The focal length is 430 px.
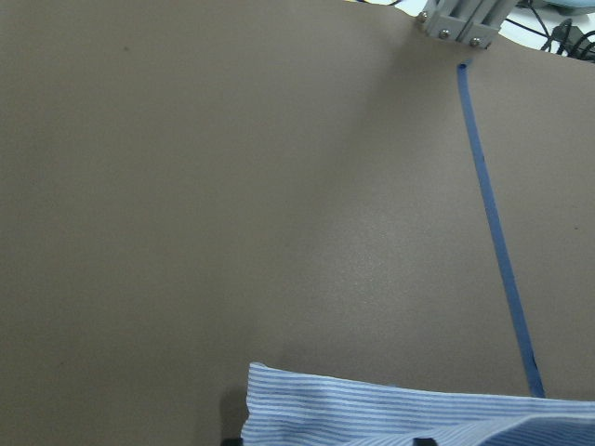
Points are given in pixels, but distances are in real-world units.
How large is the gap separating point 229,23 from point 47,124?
0.541ft

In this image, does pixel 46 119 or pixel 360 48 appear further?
pixel 360 48

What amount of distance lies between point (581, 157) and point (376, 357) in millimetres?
274

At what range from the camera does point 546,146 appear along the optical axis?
0.37 metres

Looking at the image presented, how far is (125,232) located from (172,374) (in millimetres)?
85

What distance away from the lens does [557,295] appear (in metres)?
0.30

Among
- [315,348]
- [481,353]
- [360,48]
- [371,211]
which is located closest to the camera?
[315,348]

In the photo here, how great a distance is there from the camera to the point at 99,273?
232 millimetres

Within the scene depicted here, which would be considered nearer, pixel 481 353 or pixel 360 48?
pixel 481 353

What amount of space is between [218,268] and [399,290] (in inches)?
4.40

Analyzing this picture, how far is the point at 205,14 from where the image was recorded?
0.35 meters

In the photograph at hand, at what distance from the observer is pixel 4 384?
0.648 ft

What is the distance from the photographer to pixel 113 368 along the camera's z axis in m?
0.21

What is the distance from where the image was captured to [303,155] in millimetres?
303

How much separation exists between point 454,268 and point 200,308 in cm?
16.6

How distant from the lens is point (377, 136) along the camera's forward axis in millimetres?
329

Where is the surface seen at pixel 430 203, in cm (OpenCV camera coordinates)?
(9.5, -1.5, 30.9)

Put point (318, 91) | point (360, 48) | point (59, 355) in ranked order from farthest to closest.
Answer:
point (360, 48), point (318, 91), point (59, 355)

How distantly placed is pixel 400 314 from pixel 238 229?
0.11 m

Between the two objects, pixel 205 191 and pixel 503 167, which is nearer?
pixel 205 191

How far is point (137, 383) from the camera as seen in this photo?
0.692 ft

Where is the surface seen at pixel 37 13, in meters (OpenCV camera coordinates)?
(-0.188, -0.153, 0.310)

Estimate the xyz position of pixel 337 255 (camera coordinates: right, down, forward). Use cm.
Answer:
(2.5, 1.9, 27.2)
